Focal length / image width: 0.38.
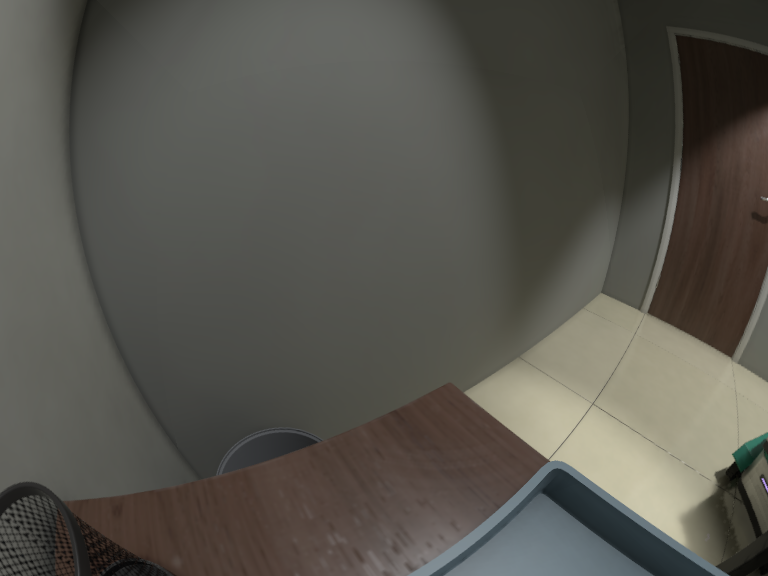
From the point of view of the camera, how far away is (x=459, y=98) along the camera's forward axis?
51.3cm

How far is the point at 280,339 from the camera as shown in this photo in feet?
1.650

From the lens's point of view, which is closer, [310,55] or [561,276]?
[310,55]

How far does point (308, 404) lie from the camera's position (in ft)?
1.956

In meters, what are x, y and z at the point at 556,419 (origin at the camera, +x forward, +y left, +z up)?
(0.808, -0.598, -0.456)

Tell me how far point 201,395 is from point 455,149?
71.5 cm

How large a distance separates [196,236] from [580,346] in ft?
5.042

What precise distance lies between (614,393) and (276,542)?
129.1cm

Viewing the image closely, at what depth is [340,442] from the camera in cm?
19.2

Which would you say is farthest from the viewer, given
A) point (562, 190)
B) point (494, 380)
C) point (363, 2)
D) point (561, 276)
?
point (561, 276)

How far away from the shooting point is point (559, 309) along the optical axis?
1.249 meters

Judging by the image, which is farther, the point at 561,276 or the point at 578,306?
the point at 578,306

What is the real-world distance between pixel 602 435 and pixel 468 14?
1.292 meters

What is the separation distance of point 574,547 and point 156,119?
0.604 metres

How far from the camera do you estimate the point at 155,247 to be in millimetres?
329

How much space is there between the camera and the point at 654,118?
104.0 cm

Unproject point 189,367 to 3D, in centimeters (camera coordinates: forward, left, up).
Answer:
(41.8, 34.3, -14.0)

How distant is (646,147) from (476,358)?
72.23 inches

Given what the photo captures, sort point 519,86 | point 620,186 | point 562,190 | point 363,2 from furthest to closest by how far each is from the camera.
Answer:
point 620,186, point 562,190, point 519,86, point 363,2

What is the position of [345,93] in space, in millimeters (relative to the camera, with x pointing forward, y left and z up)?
(397, 63, 318)

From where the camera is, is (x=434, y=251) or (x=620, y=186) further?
(x=620, y=186)

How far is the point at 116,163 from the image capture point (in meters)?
0.251

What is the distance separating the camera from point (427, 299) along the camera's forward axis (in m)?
0.676
